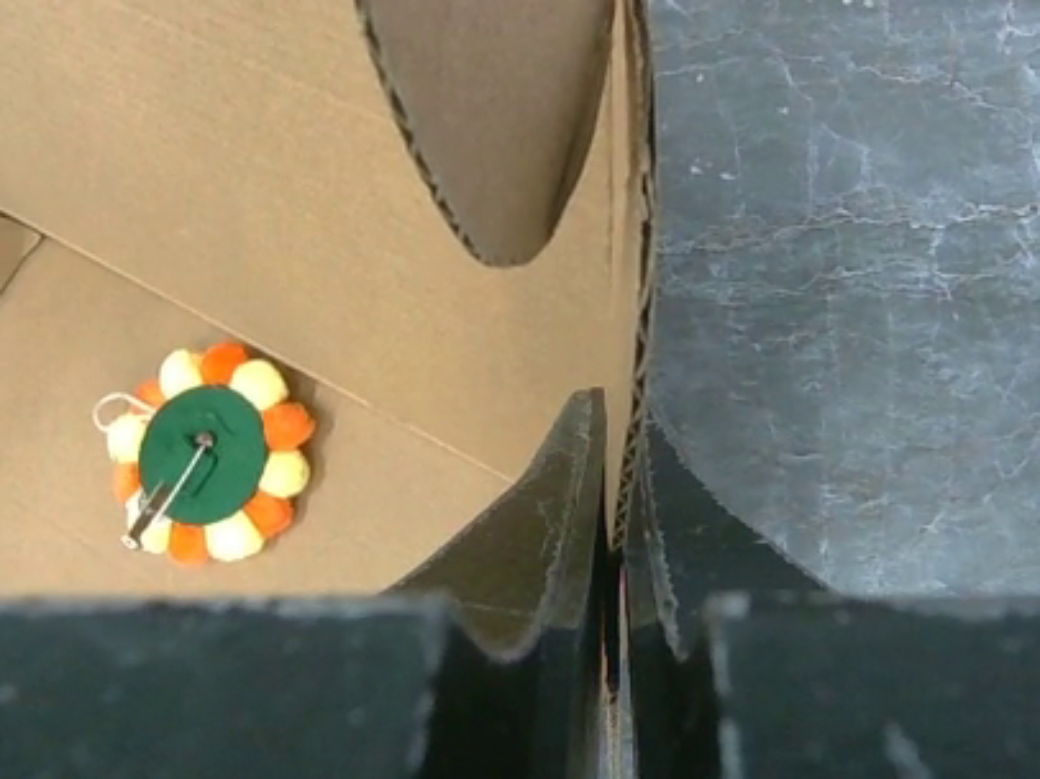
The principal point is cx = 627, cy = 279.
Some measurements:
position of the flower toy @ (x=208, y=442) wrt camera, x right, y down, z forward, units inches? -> (-5.0, 1.9, 11.8)
